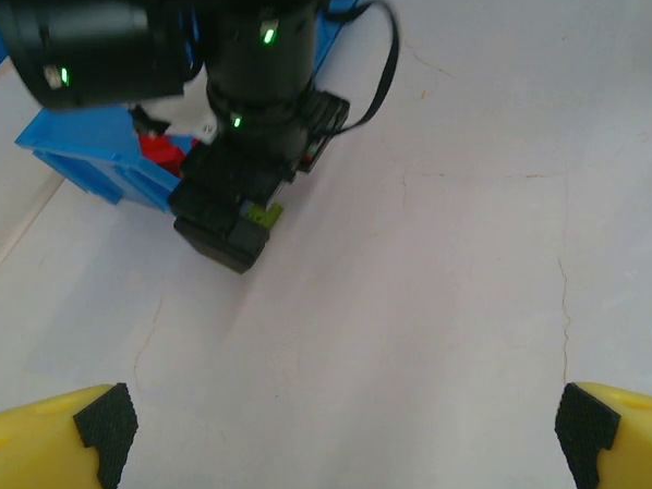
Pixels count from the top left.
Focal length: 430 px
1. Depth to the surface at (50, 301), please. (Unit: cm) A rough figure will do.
Its depth is about 49 cm.
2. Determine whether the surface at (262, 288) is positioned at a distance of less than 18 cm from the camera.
No
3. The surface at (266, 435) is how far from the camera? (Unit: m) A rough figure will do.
I'd say 0.32 m.
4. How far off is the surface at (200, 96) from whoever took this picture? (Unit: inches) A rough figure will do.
About 11 in from the camera.
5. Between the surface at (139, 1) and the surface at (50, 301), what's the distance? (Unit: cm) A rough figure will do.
Looks like 43 cm.
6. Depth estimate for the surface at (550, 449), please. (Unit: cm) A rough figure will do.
Looks like 26 cm.
